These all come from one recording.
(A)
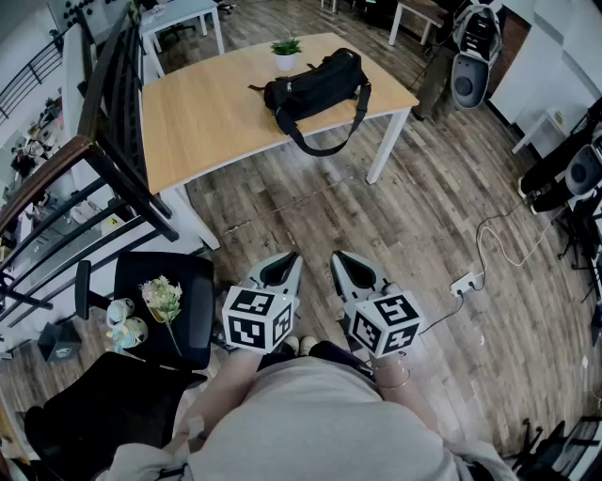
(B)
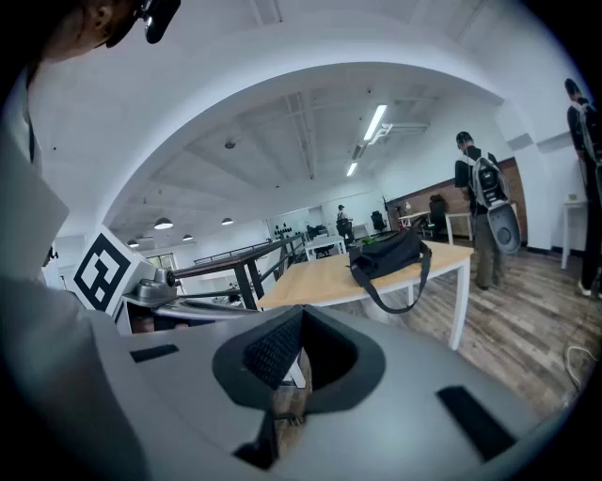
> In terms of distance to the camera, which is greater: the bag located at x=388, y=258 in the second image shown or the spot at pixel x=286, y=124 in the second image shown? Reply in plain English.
My answer is the spot at pixel x=286, y=124 in the second image shown.
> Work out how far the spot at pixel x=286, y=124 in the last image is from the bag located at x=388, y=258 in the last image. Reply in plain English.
That's roughly 339 cm.
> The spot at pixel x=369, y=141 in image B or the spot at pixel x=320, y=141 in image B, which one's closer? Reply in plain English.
The spot at pixel x=369, y=141 in image B is closest.
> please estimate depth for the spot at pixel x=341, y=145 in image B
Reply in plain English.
Approximately 394 cm.
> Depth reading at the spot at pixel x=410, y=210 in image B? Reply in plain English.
Roughly 372 cm.
